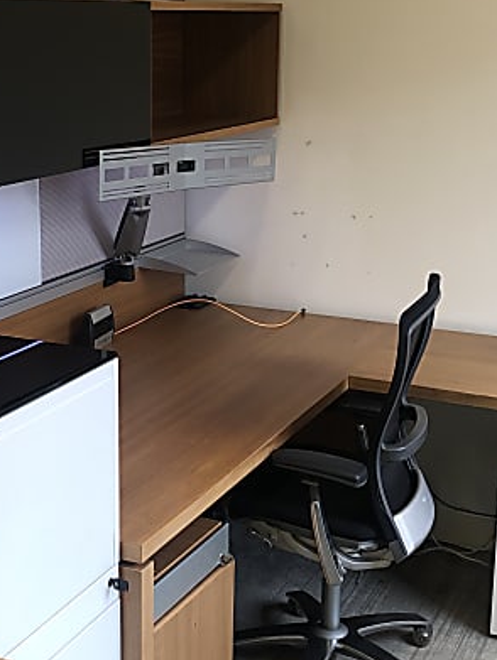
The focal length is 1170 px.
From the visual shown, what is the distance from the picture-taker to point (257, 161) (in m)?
3.38

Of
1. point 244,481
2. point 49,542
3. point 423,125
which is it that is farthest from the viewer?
point 423,125

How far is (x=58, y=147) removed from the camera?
2.44m

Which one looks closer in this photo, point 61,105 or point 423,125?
point 61,105

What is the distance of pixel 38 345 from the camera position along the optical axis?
2131mm

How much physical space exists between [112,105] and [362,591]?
161 cm

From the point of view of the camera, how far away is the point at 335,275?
144 inches

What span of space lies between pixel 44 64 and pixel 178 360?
1074 millimetres

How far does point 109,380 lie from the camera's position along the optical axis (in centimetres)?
204

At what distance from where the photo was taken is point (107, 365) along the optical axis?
2.03 metres

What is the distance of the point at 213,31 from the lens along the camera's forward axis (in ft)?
11.7

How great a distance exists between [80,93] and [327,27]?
48.7 inches

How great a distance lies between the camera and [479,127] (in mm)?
3373

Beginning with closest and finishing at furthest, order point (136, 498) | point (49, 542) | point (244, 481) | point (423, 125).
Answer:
point (49, 542) → point (136, 498) → point (244, 481) → point (423, 125)

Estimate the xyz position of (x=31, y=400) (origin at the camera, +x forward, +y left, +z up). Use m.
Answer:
(1.81, 0.34, -0.11)

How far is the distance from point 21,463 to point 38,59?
920mm

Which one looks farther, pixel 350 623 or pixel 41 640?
pixel 350 623

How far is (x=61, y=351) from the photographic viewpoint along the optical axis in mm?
2087

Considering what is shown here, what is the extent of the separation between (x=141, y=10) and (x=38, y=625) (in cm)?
147

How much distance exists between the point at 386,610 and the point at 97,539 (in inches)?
58.7

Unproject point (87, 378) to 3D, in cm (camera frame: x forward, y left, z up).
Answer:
(196, 27, -8)

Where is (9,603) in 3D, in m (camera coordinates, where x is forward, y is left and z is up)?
(1.81, 0.37, -0.42)
